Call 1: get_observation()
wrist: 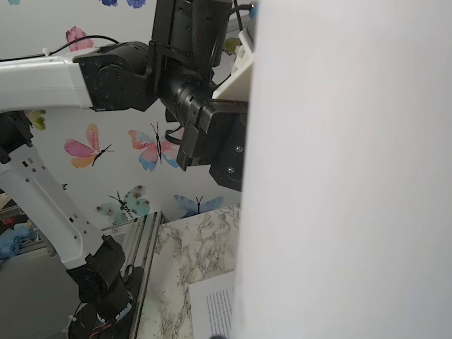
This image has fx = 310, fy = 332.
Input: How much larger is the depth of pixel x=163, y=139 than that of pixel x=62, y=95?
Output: 45.7 centimeters
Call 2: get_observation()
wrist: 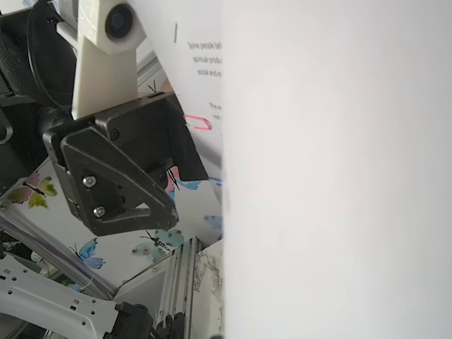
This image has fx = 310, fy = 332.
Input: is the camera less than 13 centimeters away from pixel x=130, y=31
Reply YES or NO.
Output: NO
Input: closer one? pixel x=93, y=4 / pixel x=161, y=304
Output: pixel x=93, y=4
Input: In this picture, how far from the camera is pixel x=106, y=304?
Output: 48.3 centimeters
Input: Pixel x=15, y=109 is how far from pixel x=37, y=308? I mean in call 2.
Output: 30.4 centimeters
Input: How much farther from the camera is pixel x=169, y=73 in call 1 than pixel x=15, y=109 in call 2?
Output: 7.1 centimeters
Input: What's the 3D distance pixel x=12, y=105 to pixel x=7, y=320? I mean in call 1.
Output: 53.3 centimeters
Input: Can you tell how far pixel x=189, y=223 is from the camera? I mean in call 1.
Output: 78.1 centimeters
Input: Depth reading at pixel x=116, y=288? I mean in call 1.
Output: 55.2 centimeters
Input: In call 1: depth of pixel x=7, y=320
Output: 64.8 centimeters
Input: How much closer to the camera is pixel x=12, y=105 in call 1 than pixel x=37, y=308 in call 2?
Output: 6.7 centimeters
